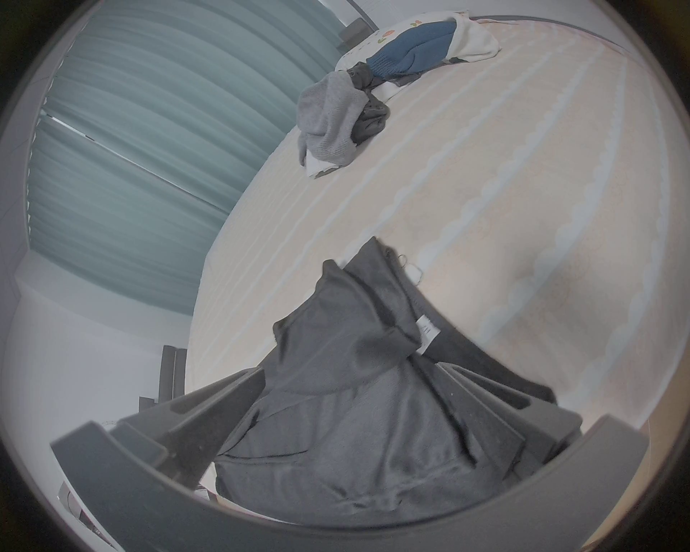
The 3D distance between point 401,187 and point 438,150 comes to 6.6cm.
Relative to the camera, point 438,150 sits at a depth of 18.0cm.
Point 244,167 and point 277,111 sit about 48.0cm from each other.
